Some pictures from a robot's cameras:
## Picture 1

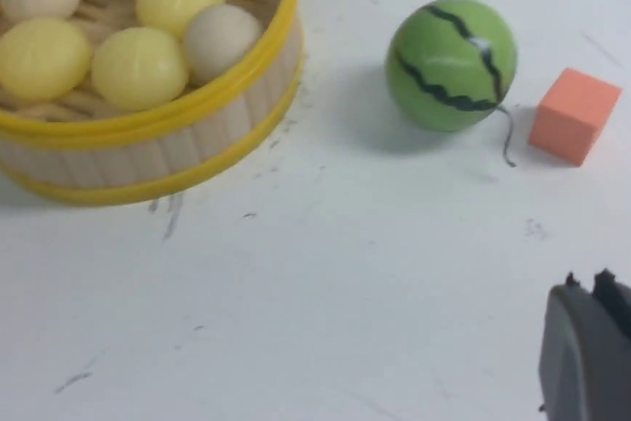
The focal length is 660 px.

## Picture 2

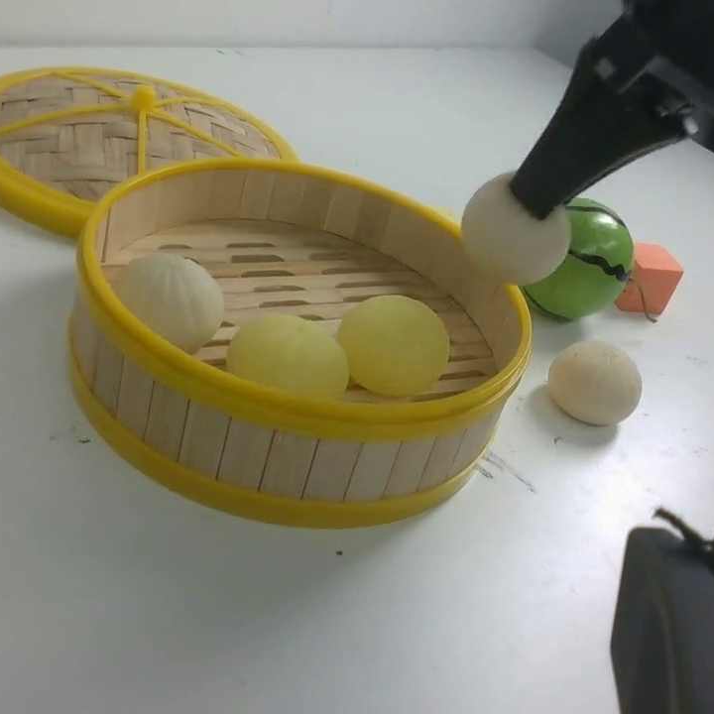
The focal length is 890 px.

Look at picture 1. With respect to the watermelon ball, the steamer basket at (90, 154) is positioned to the left in the frame.
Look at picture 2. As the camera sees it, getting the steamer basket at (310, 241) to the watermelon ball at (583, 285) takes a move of 167 mm to the right, 25 mm down and 19 mm forward.
